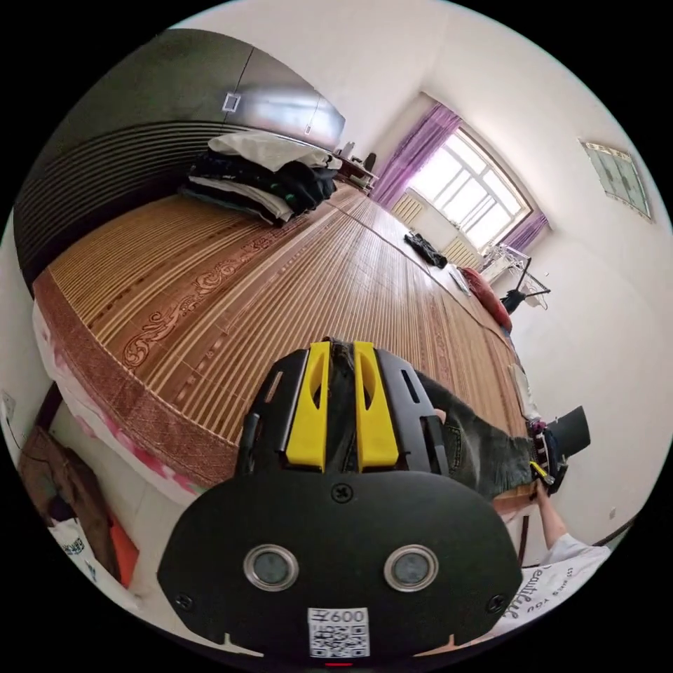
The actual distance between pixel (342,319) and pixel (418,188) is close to 181.3 inches.
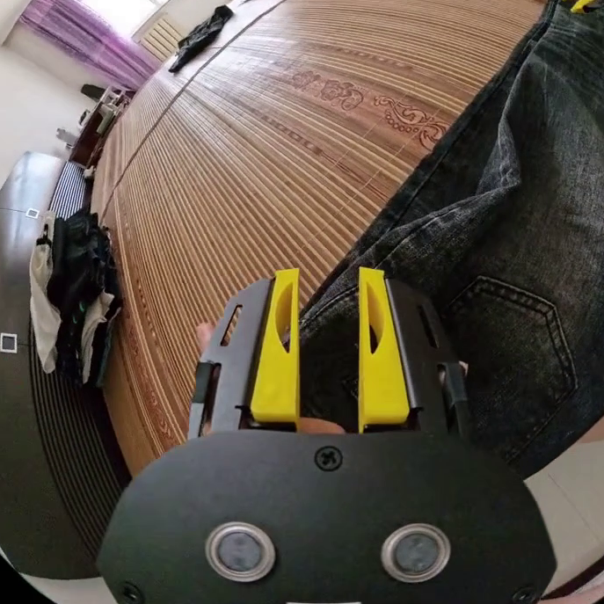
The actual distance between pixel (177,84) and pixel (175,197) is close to 28.8 inches.
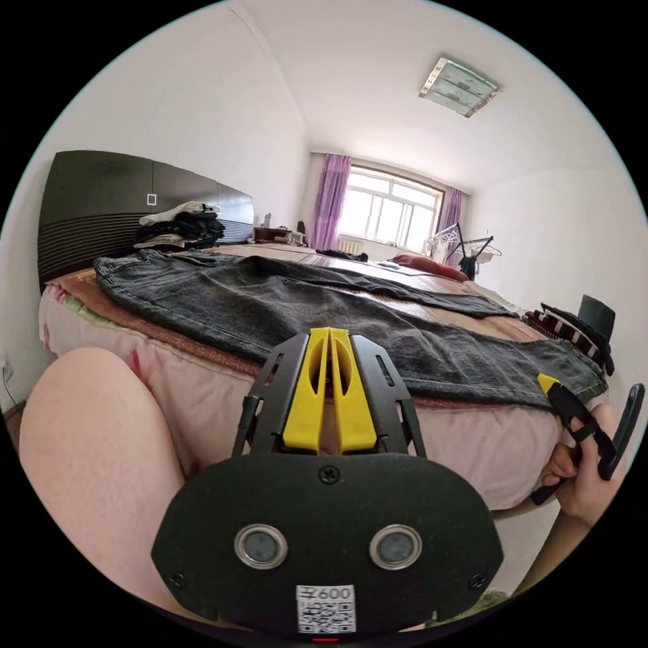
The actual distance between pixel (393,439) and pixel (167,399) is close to 7.9 inches.
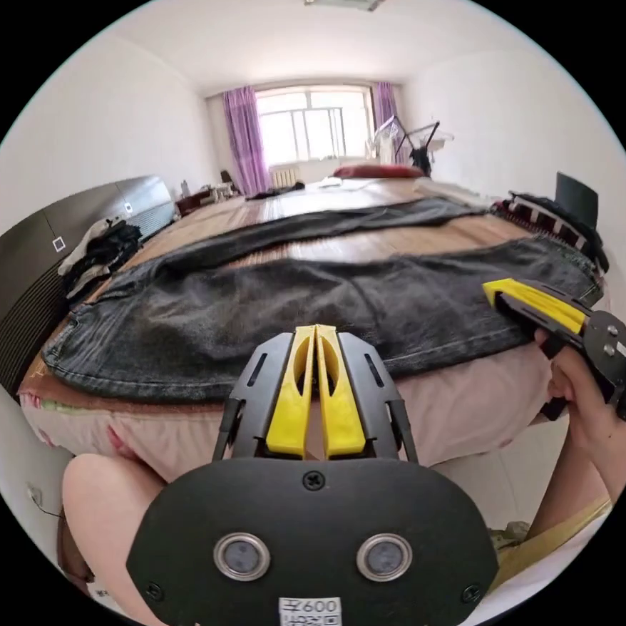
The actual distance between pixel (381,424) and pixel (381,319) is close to 7.7 inches.
